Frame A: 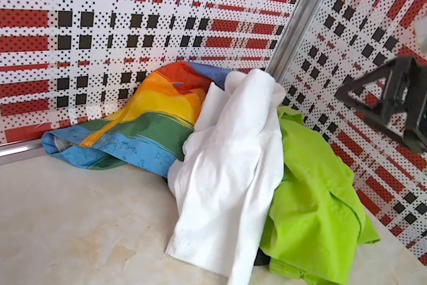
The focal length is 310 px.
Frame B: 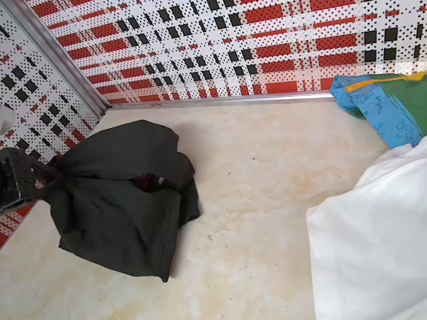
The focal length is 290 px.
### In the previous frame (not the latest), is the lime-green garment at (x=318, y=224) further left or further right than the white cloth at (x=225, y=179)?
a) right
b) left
a

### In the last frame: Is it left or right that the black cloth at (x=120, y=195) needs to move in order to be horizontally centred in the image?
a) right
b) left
a

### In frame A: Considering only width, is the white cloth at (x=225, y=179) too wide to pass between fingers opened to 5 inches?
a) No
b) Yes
b

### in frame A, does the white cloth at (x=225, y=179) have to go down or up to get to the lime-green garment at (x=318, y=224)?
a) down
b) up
a

